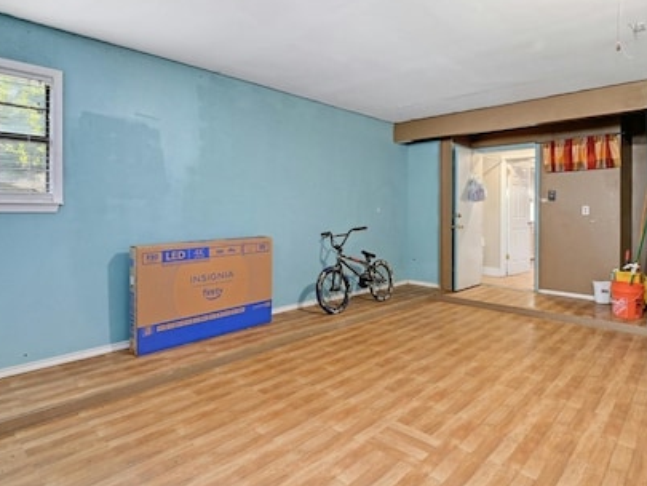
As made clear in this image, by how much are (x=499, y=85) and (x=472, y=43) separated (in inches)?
49.7

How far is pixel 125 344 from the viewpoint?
11.5ft

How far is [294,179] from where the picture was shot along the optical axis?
15.6 feet

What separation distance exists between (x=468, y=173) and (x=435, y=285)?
73.7 inches

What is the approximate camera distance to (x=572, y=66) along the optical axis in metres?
3.49

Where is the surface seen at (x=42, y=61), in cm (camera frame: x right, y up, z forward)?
(-214, 140, 293)

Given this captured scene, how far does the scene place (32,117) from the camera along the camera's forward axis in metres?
2.95

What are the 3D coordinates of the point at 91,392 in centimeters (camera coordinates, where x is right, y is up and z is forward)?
(-154, -98, 273)

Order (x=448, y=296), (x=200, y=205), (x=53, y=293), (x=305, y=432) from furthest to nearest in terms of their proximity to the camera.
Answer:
(x=448, y=296) → (x=200, y=205) → (x=53, y=293) → (x=305, y=432)

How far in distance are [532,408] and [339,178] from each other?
3.56 metres

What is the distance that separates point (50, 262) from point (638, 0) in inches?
178

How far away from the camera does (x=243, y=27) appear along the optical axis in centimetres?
285

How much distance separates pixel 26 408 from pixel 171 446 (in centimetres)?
103

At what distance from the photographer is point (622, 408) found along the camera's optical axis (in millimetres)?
2600

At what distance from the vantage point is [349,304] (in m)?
5.10

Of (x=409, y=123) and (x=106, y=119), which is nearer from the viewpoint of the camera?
(x=106, y=119)

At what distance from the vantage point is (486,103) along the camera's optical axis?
4812 mm

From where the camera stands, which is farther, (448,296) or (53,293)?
(448,296)

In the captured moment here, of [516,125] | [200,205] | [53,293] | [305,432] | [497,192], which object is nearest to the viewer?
[305,432]

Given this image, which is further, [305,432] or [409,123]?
[409,123]

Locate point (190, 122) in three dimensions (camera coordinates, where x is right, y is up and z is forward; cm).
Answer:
(-130, 120, 379)

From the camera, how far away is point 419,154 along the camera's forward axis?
6.27 meters

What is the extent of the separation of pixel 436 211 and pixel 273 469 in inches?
189
